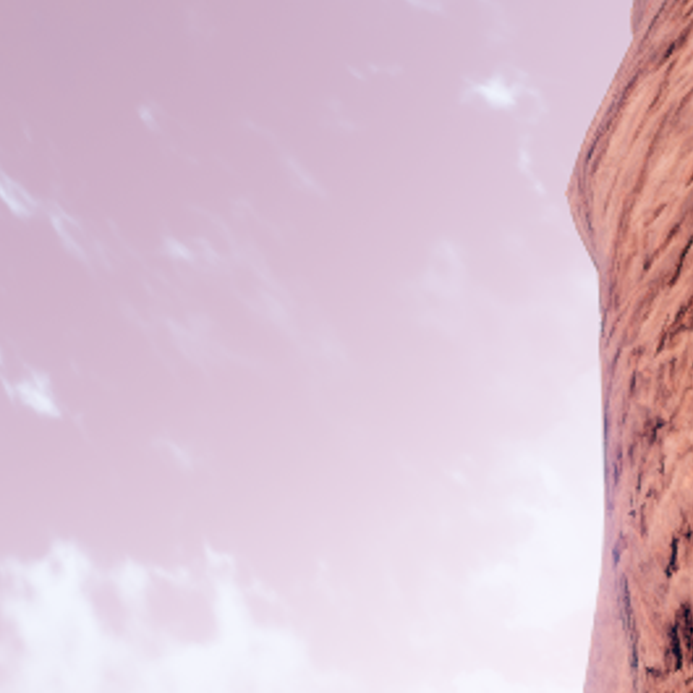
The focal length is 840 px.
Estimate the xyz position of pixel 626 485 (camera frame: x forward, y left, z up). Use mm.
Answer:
(6196, -2158, -1093)

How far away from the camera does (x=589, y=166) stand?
10469 mm

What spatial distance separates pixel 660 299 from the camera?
21.1ft

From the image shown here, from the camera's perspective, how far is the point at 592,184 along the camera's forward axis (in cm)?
1002

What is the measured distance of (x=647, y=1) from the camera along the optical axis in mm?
23637

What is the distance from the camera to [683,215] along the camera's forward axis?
259 inches

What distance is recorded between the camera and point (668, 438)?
5512 millimetres

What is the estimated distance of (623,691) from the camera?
18.2 meters

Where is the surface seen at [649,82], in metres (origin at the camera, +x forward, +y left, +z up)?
(9.14, -3.18, 2.60)

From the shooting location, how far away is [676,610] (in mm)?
5147

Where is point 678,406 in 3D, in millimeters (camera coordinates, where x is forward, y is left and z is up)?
(5466, -2221, -440)

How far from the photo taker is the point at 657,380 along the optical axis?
5910mm
